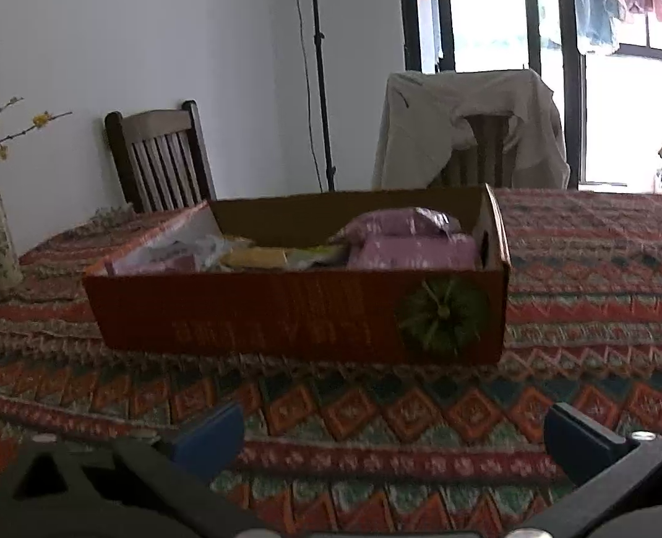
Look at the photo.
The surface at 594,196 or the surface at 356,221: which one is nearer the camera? surface at 356,221
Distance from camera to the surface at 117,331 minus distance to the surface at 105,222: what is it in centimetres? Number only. -47.2
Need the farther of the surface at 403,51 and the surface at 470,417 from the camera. surface at 403,51
